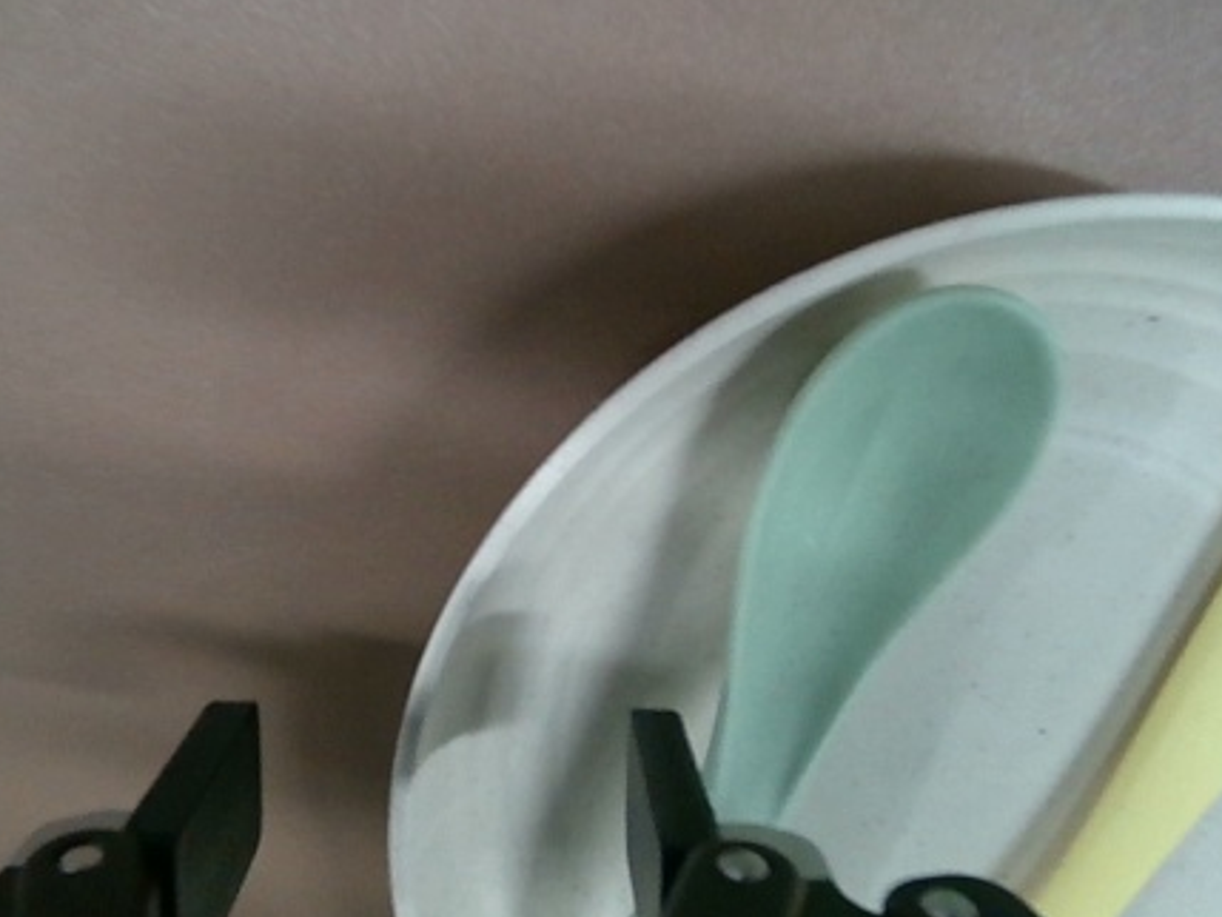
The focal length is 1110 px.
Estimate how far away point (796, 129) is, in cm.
16.1
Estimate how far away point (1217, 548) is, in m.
0.18
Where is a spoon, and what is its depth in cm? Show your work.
Location: (915, 425)
Opposite edges: (718, 700), (1012, 298)
Size in the image = √((1012 − 718)² + (700 − 298)²) = 498 px
Real size ≈ 7.5 cm
Depth = focal length × real size ÷ size in the image = 1110 × 7.5 ÷ 498 = 16.7 cm
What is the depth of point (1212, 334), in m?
0.17
